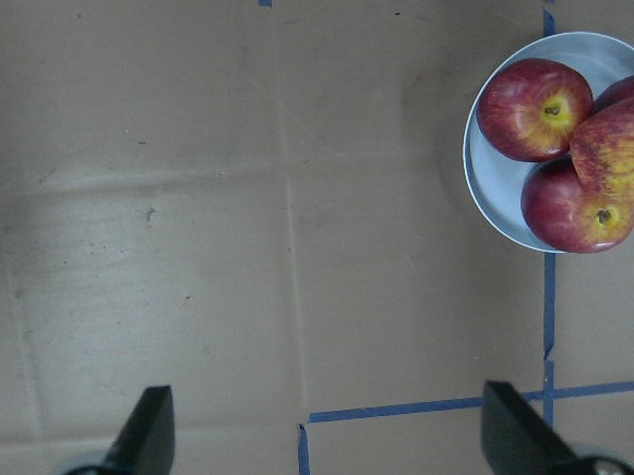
Q1. Where does the plate @ (x=603, y=58) sit, left or right, with respect to the gripper?
A1. right

Q2. So is the apple @ (x=536, y=101) left of the fingers, or right of them?
A2. right

Q3. What is the forward (approach-axis) distance from the jaw tips to the plate @ (x=603, y=58) in centimeters? Leave out the unit.
A3. 27.7

